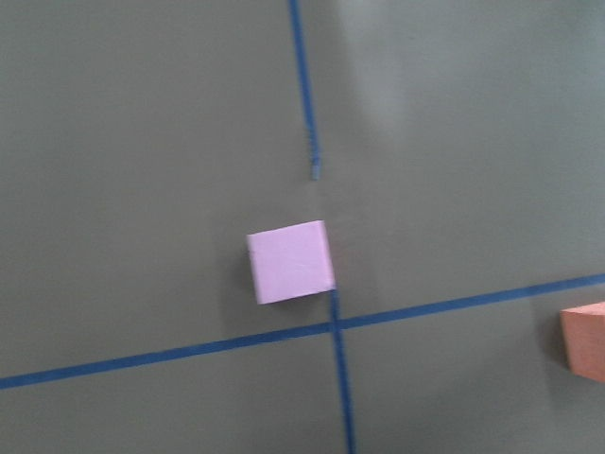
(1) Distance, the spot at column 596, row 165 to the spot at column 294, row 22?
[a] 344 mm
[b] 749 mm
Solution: a
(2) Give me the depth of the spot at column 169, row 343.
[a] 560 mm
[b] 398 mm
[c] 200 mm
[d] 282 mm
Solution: b
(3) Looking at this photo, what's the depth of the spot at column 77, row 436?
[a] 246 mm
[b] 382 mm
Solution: b
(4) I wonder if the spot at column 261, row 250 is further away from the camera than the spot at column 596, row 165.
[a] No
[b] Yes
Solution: a
